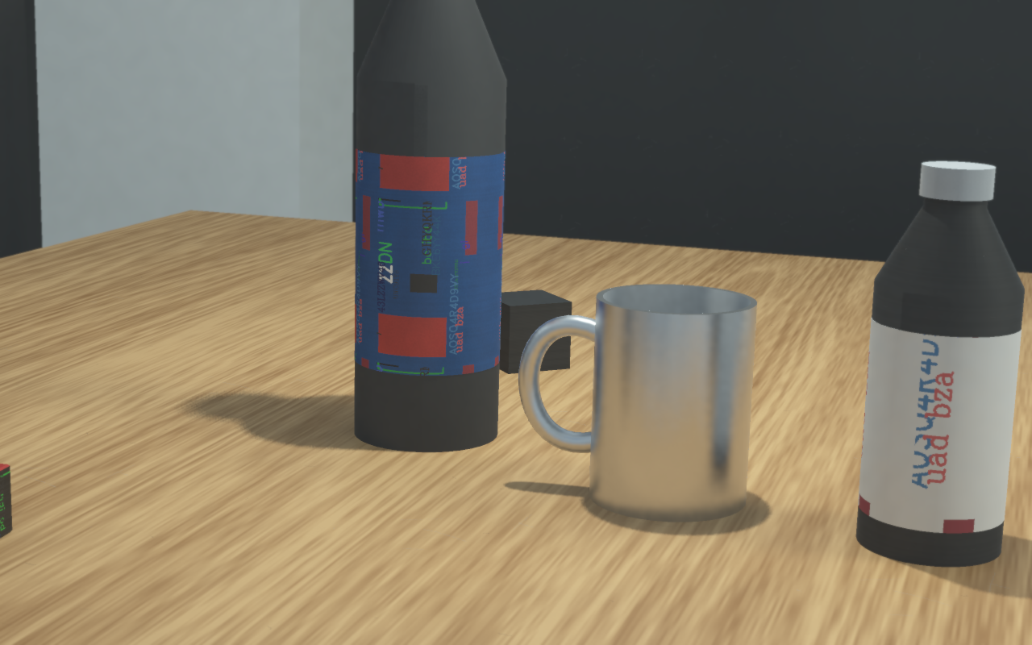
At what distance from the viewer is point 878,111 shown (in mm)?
4254

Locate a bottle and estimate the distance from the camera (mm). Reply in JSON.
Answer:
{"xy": [942, 380], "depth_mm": 685}

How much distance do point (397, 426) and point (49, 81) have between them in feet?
8.773

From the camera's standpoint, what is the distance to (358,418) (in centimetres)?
86.6

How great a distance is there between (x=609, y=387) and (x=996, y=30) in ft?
12.645

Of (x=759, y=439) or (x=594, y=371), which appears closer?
(x=594, y=371)

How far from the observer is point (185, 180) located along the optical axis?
326.9 centimetres

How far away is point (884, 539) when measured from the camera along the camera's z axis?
0.710m

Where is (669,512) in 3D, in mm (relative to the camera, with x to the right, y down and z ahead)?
(69, 85, 748)

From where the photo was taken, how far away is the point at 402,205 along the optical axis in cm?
82.3

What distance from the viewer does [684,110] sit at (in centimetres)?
406.1

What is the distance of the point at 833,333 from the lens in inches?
45.74

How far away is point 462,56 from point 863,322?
1.618ft

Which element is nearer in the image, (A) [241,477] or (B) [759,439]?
(A) [241,477]

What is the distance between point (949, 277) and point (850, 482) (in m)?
0.167

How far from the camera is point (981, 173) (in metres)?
0.684

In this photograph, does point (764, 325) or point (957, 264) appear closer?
point (957, 264)

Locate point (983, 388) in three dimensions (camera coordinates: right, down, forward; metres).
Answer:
(0.192, 0.027, 0.686)
